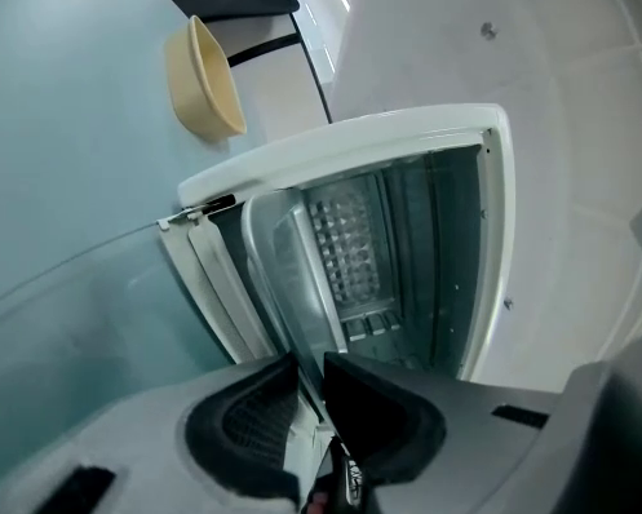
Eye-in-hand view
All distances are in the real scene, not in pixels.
Based on this photo, what's the distance between pixel (x=315, y=120) and pixel (x=355, y=287)? Roughly is fine.

~23 inches.

Estimate the camera's range to pixel (x=383, y=226). Roughly is fine.

~15 inches.

Give me the depth of pixel (x=315, y=120). Roughly is fine.

~24 inches.

